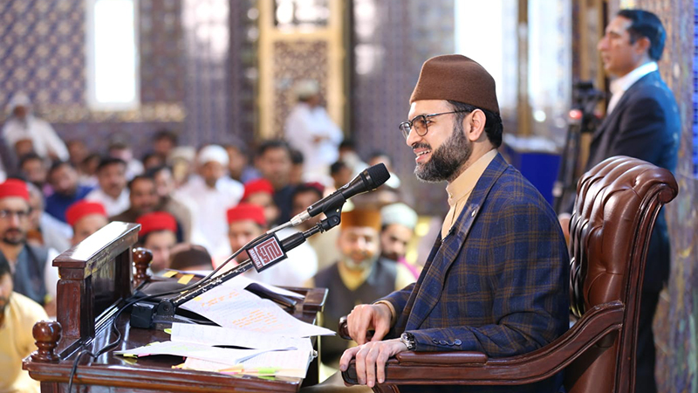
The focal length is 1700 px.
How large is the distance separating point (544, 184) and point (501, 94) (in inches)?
164

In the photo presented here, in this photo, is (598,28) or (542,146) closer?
(598,28)

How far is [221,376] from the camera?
123 inches

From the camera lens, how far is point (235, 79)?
20344mm

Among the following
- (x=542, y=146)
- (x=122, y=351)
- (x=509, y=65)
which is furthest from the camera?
(x=509, y=65)

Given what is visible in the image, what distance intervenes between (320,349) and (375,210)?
4.53 meters

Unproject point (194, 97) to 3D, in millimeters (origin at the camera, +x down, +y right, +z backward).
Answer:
(-1176, -1838, -20125)

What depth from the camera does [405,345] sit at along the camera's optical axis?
3.33m

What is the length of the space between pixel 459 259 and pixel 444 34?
15.2m

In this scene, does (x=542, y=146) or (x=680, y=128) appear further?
(x=542, y=146)

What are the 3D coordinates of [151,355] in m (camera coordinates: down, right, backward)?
(0.32, -0.39, -3.38)

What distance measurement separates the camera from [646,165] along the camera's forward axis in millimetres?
3699

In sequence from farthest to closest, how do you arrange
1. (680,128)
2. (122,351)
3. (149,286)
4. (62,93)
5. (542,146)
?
(62,93)
(542,146)
(680,128)
(149,286)
(122,351)

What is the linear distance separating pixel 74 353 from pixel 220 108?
664 inches

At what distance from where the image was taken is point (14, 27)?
68.0ft

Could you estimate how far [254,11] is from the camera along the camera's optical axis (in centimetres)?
2016

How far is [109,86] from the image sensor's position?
21.1 m

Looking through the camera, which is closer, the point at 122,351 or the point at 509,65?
the point at 122,351

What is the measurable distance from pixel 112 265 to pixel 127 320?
0.46 feet

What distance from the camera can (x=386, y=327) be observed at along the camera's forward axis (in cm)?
383

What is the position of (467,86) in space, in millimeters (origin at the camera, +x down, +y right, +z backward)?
(-240, 259, -3713)

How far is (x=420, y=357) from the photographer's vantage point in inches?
128

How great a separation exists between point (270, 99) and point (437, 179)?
54.1 feet
